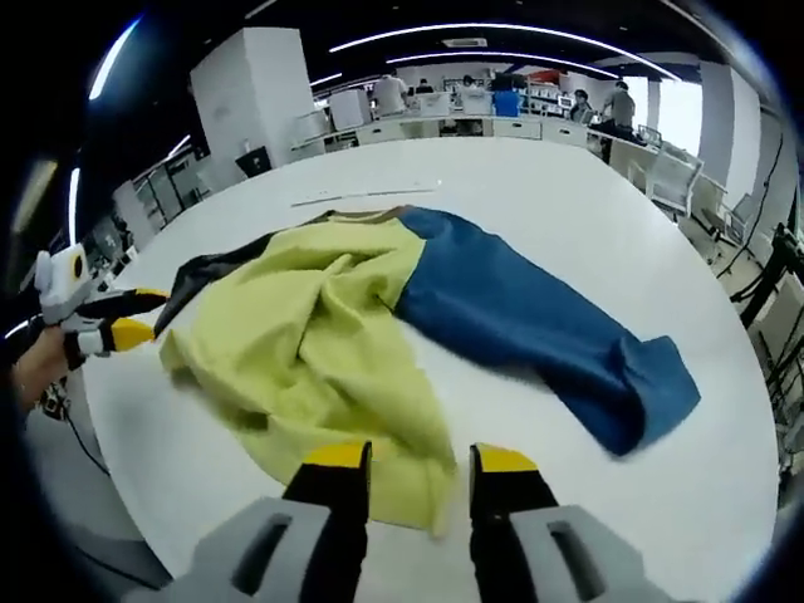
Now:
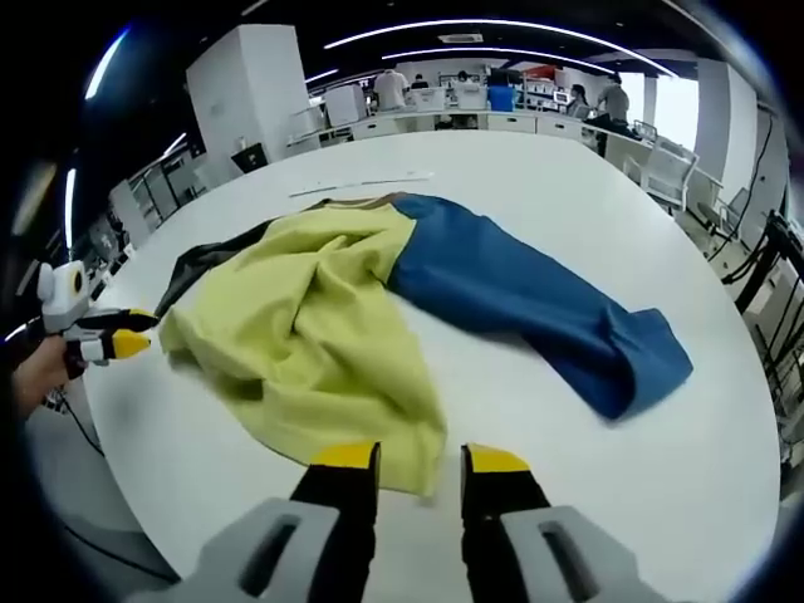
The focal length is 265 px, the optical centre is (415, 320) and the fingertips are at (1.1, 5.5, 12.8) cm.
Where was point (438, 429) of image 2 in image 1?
[447, 466]
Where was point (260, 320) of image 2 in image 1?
[263, 348]
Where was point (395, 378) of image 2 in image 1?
[403, 415]
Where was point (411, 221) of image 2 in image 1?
[420, 241]
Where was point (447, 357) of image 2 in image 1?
[457, 390]
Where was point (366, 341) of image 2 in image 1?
[373, 374]
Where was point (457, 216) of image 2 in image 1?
[467, 235]
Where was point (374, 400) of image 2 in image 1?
[383, 438]
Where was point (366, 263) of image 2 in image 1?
[372, 287]
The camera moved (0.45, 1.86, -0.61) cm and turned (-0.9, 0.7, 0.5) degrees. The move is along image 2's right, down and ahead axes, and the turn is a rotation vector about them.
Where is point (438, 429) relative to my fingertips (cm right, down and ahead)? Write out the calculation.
In image 1: (447, 466)
Lens distortion: too large to triangulate
Depth by eye ≈ 13.1 cm
Right of the camera ≈ 1.2 cm
Down from the camera ≈ 5.7 cm
Offset = (right, down, depth) - fingertips = (1.2, 5.7, 13.1) - (1.1, 5.5, 12.8) = (0.1, 0.2, 0.3) cm
Between the fingers? yes
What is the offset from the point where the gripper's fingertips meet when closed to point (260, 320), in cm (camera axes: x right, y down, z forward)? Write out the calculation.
In image 1: (263, 348)
Lens distortion: too large to triangulate
Depth by eye ≈ 16.5 cm
Right of the camera ≈ -11.0 cm
Down from the camera ≈ 0.0 cm
Offset = (right, down, depth) - fingertips = (-11.0, 0.0, 16.5) - (1.1, 5.5, 12.8) = (-12.1, -5.5, 3.7) cm
Between the fingers? no
